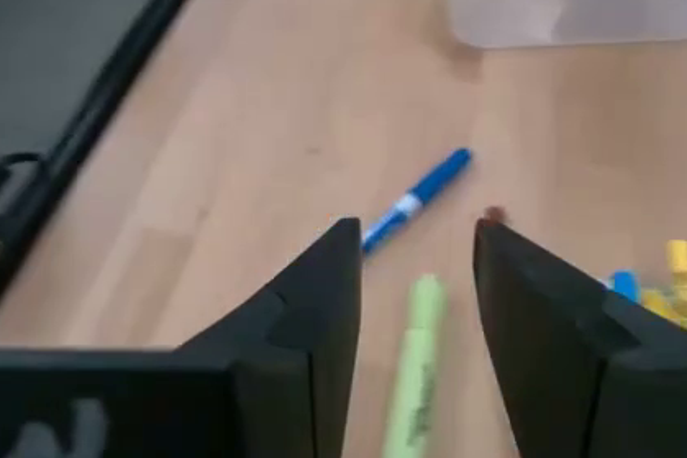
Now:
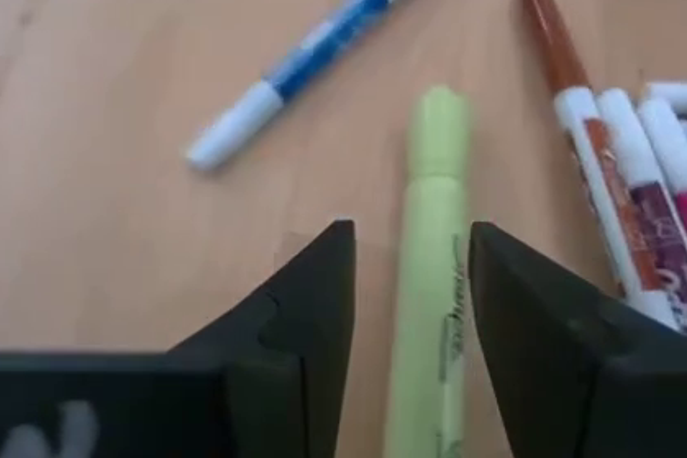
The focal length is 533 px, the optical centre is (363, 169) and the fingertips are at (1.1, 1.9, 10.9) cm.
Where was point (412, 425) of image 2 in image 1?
out of view
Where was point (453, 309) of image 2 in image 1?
[420, 407]
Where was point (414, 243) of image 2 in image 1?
[404, 365]
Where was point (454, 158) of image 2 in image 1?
[433, 319]
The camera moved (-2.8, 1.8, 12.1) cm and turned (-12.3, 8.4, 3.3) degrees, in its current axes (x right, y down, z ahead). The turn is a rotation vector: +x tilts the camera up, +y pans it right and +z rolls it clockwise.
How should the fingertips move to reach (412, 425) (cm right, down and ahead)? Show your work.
Same point in image 1: out of view, so can't triangulate
Estimated depth ~ 12.4 cm
Right of the camera = (x - centre x) * depth / focal length = (412 - 363) * 12.4 / 533 = 1.1 cm
Down from the camera = (y - centre y) * depth / focal length = (425 - 169) * 12.4 / 533 = 6.0 cm
Offset = (right, down, depth) - fingertips = (1.1, 6.0, 12.4) - (1.1, 1.9, 10.9) = (0.0, 4.1, 1.5) cm
Would closing now pinch that exact spot? no
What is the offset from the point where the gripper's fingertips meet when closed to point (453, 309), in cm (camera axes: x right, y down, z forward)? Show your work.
Same point in image 1: (420, 407)
Lens distortion: small
Without the rotation = (420, 407) rotated by (12.3, -8.4, -3.3) degrees = (350, 278)
Disparity in x = 350 - 453 = -103 px
Pixels from centre = 350 - 363 = -13 px
Depth = (focal length * move right - pixels from centre * move ahead) / disparity = (533 * (-2.8) - (-13) * 12.1) / (-103) = (-1492.4 - (-157.3)) / (-103) = -1335.1 / (-103) = 13.0 cm
Right of the camera = (x - centre x) * depth / focal length = (453 - 363) * 13.0 / 533 = 2.2 cm
Down from the camera = (y - centre y) * depth / focal length = (309 - 169) * 13.0 / 533 = 3.4 cm
Offset = (right, down, depth) - fingertips = (2.2, 3.4, 13.0) - (1.1, 1.9, 10.9) = (1.1, 1.5, 2.1) cm
Would closing now pinch that exact spot? no
